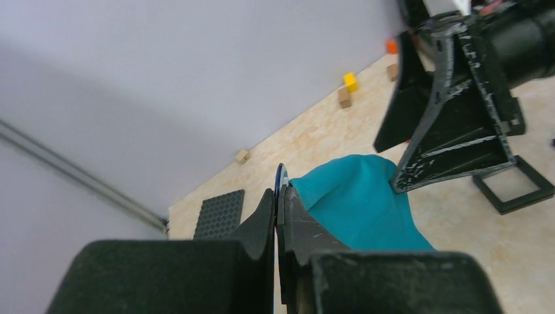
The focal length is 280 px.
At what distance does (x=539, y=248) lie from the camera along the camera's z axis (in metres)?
0.355

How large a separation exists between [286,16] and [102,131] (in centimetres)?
49.0

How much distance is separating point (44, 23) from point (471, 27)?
25.81 inches

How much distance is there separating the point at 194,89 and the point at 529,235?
65.5cm

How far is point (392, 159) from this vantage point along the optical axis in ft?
1.764

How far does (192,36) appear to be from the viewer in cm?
59.0

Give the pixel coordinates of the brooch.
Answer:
[281, 174]

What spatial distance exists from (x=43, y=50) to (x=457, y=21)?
66.3 cm

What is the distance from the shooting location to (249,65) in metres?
0.665

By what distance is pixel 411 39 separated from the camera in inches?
10.40

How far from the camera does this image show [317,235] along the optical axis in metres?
0.085

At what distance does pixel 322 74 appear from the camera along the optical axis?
29.16 inches

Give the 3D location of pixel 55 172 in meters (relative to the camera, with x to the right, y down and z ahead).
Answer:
(-0.498, 0.033, 0.614)

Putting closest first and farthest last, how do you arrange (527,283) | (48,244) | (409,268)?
1. (409,268)
2. (527,283)
3. (48,244)

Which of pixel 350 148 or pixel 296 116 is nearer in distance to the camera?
pixel 350 148

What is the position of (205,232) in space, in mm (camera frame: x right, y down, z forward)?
(-181, 178, 665)

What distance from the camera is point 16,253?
0.451 m

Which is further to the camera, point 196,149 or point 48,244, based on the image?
point 196,149
